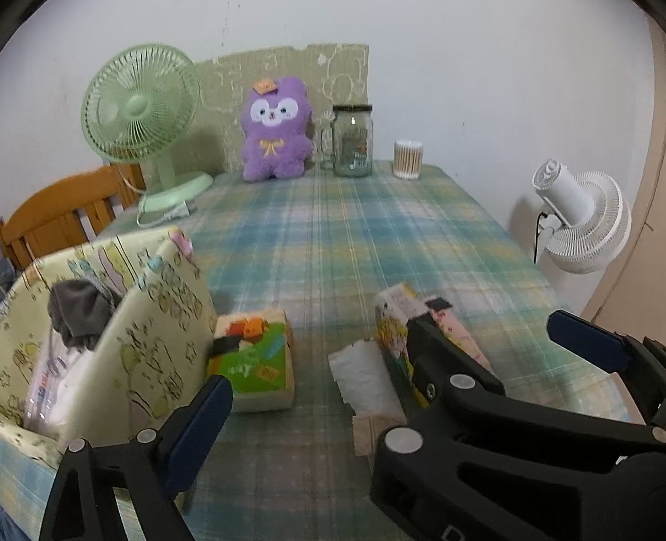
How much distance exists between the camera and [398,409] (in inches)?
5.65

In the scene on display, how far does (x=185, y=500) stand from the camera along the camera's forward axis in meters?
0.105

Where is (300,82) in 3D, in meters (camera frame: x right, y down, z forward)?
(-0.067, -0.382, 0.474)

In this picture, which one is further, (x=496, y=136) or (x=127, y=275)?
(x=496, y=136)

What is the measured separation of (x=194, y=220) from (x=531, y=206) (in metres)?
0.837

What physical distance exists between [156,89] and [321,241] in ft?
1.222

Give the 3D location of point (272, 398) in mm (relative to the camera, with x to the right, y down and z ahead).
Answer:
(-35, 73, 147)

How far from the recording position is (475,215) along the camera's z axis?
0.381 metres

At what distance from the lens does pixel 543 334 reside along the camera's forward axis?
195 millimetres

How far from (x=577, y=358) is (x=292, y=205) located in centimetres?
40.1

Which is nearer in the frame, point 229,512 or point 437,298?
point 229,512

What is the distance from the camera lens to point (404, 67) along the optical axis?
0.470 m

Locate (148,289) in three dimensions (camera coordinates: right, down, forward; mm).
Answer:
(-90, 7, 116)

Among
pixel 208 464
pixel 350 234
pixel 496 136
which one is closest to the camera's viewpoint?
pixel 208 464

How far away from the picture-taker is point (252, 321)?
19.1 centimetres

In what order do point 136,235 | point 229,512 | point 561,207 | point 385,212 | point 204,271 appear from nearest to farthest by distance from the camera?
point 229,512 < point 136,235 < point 204,271 < point 385,212 < point 561,207

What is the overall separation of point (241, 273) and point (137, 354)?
180 millimetres

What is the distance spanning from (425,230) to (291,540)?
338mm

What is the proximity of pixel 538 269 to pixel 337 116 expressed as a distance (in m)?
0.401

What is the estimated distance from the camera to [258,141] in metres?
0.471

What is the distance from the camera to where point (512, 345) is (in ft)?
0.621

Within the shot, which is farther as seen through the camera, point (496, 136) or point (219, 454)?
point (496, 136)

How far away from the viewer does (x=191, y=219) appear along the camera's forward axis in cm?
39.7
